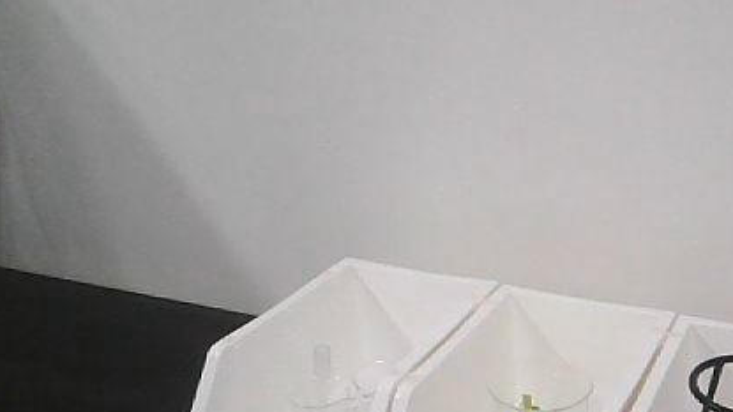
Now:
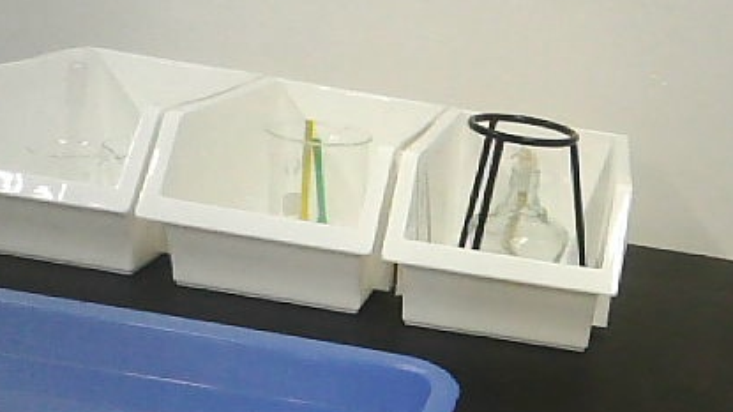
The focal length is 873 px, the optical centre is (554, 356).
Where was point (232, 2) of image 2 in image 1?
[472, 204]
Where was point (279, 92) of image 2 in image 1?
[512, 304]
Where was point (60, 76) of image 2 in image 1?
[321, 305]
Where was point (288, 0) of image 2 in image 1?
[523, 200]
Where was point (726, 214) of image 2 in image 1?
out of view
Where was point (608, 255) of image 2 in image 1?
out of view
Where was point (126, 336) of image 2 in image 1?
out of view
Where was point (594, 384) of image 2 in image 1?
out of view
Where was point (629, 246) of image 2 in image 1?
out of view
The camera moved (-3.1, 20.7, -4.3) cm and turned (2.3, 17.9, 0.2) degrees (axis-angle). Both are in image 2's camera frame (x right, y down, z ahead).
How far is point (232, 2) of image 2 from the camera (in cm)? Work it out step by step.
Match in image 1: (472, 204)
Lens distortion: small
With the camera's turn undone = (472, 204) rotated by (-2.3, -17.9, -0.2) degrees = (180, 230)
Shift in y = 230 − 2 = 228 px
Pixels from centre = 230 − 356 = -126 px
Depth = (focal length × move down − pixels from centre × move ahead) / shift = (873 × 20.7 − (-126) × (-4.3)) / 228 = (18071.1 − 541.8) / 228 = 17529.3 / 228 = 76.9 cm
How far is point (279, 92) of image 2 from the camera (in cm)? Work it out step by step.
Match in image 1: (512, 304)
Lens distortion: small
With the camera's turn undone = (512, 304) rotated by (-2.3, -17.9, -0.2) degrees = (225, 338)
Shift in y = 338 − 92 = 246 px
Pixels from centre = 338 − 356 = -18 px
Depth = (focal length × move down − pixels from centre × move ahead) / shift = (873 × 20.7 − (-18) × (-4.3)) / 246 = (18071.1 − 77.4) / 246 = 17993.7 / 246 = 73.1 cm
